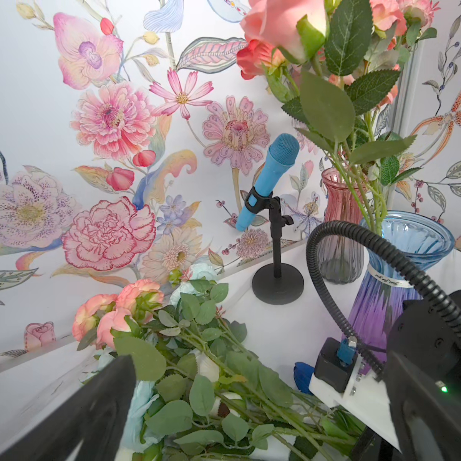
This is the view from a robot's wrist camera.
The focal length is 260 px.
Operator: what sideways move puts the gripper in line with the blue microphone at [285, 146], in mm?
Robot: 39 mm right
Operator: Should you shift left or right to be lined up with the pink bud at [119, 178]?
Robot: left
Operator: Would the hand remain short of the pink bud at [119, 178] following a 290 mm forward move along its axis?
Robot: yes
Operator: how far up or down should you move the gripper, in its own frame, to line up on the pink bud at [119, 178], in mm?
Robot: 48 mm down
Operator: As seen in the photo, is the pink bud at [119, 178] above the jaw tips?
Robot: yes
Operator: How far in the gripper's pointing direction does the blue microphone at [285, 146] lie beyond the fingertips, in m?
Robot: about 0.350 m
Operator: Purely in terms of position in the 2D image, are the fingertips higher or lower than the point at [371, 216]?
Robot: lower
